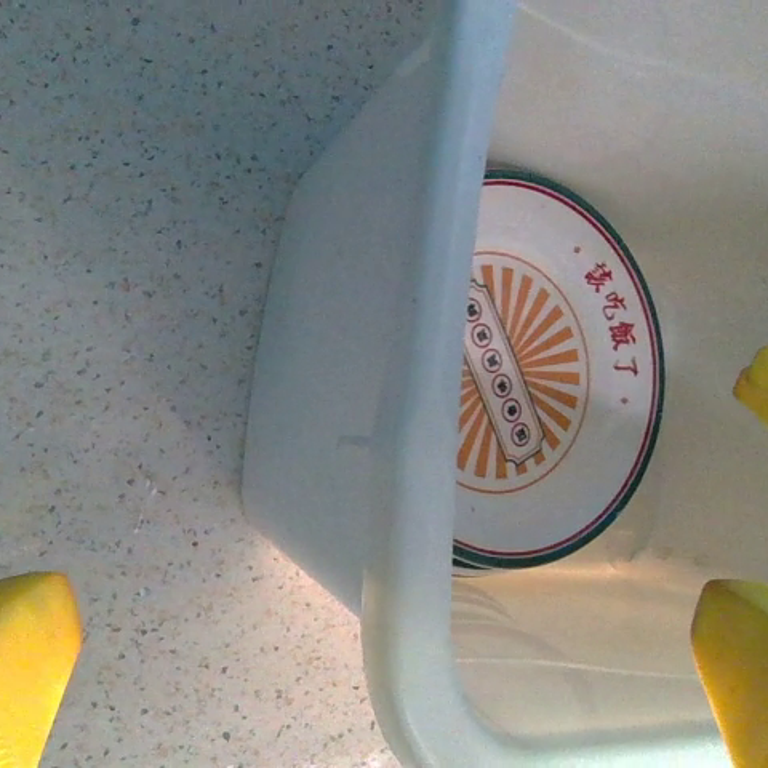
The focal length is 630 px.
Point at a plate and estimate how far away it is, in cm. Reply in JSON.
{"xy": [560, 380], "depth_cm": 30.9}
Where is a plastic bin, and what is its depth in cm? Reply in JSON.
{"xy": [720, 127], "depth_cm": 24.9}
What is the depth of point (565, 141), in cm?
27.1
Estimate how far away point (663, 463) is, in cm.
41.1
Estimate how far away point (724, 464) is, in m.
0.381
